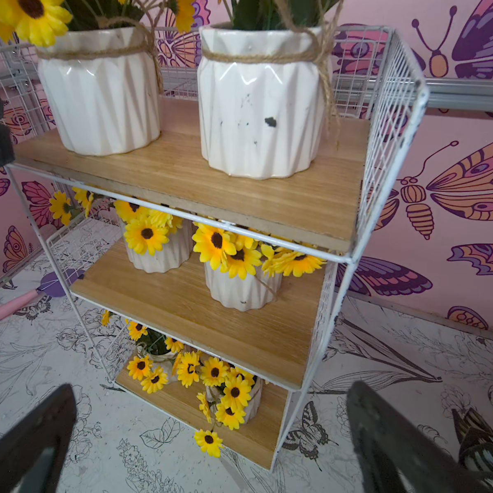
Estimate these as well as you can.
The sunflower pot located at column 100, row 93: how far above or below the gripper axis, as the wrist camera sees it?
Offset is 8.8 cm up.

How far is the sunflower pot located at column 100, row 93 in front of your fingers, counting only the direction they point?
16.1 cm or so.

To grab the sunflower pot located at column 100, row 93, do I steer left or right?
Left, that's it.

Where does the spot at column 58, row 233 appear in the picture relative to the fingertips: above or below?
In the picture, the spot at column 58, row 233 is above the fingertips.

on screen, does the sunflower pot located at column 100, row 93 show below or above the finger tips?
In the camera image, the sunflower pot located at column 100, row 93 is above the finger tips.

